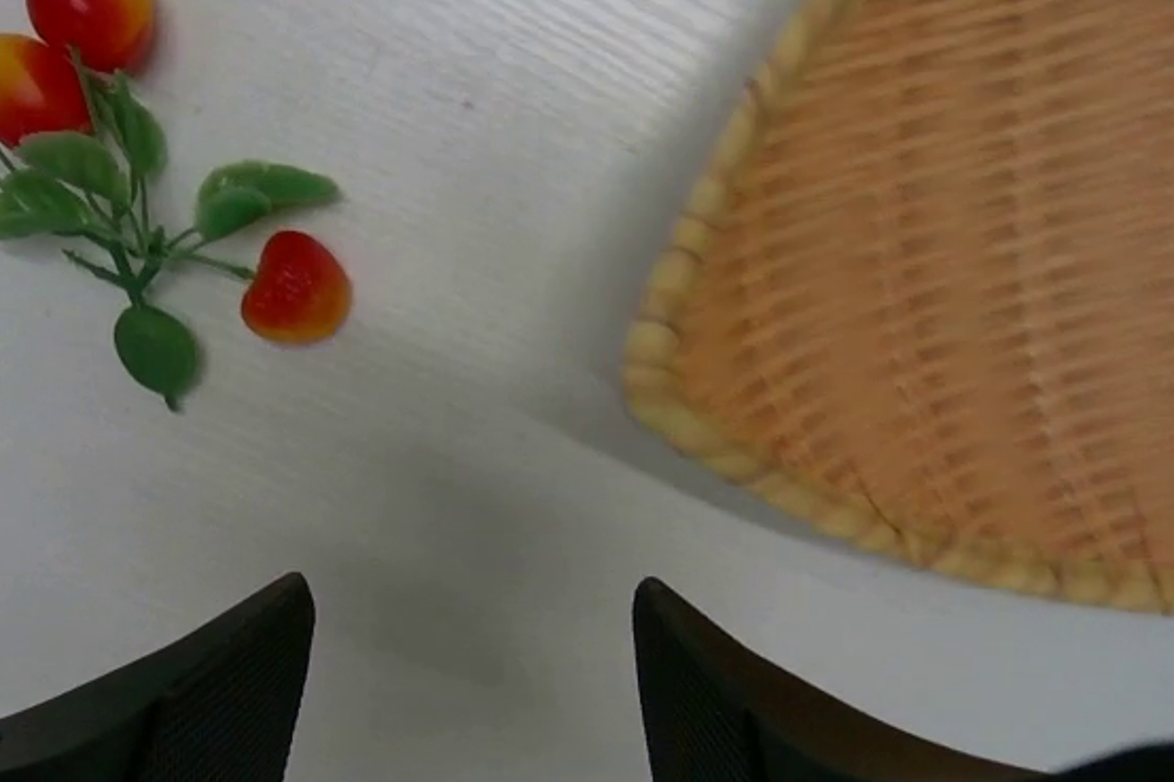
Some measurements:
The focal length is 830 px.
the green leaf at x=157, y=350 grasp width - 2.2 cm
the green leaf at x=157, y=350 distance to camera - 20.1 cm
